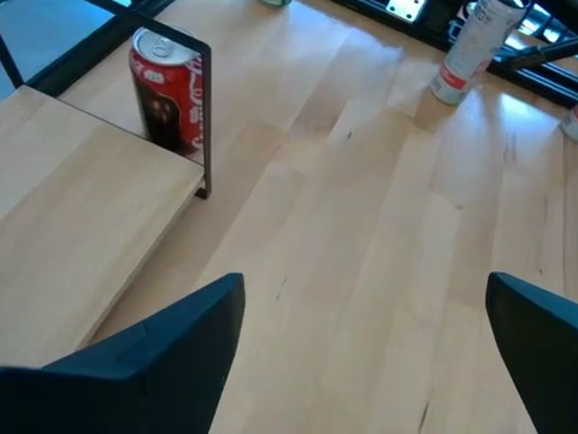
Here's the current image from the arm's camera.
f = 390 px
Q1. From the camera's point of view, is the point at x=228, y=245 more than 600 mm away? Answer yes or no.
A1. No.

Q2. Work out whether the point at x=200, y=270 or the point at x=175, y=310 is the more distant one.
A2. The point at x=200, y=270.

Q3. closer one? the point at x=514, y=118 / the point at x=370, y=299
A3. The point at x=370, y=299.

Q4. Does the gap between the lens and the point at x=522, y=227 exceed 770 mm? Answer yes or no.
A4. No.

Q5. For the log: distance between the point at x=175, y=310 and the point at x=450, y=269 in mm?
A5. Around 398 mm.

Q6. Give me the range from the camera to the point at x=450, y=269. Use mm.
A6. Around 421 mm.

